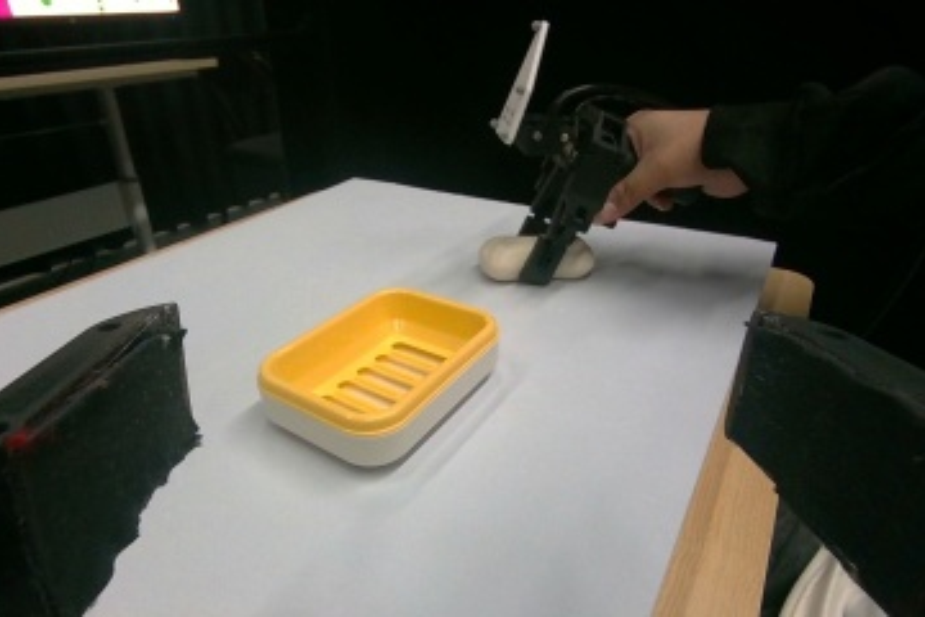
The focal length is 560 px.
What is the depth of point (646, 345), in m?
0.370
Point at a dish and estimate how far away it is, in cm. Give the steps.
Position in the image: (381, 368)
Endpoints: (291, 433), (489, 314)
Size in the image = sqrt((489 - 291)^2 + (433 - 314)^2) = 231 px
Actual size ≈ 13.6 cm
Depth = focal length * actual size / size in the image = 560 * 13.6 / 231 = 33.0 cm
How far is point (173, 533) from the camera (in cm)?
24.8
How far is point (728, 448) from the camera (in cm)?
28.3
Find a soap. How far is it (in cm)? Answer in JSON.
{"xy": [497, 258], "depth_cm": 45.4}
